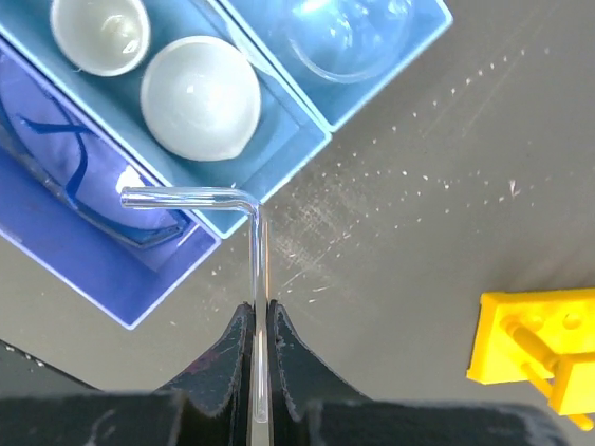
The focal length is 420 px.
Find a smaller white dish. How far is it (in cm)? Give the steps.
Position in the image: (200, 95)
Opposite edges: (200, 36), (200, 160)
Apparent span = 160 - 36 = 124 px
True span: about 6.4 cm
Distance from the camera = focal length * true span / apparent span = 420 * 6.4 / 124 = 21.7 cm
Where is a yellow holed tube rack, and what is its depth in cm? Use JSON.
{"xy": [517, 342], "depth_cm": 29.9}
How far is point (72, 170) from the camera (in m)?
0.257
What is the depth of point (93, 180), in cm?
26.0
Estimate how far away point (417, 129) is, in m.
0.272
